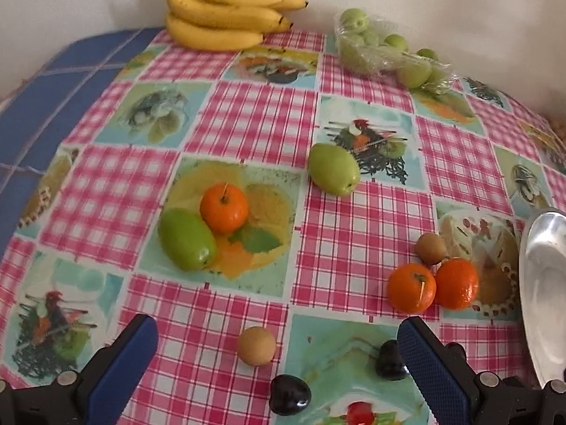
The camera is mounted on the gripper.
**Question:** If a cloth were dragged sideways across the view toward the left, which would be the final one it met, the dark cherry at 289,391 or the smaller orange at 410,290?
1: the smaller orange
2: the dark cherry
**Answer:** 2

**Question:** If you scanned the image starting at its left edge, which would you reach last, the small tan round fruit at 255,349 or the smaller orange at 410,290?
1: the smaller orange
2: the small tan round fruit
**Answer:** 1

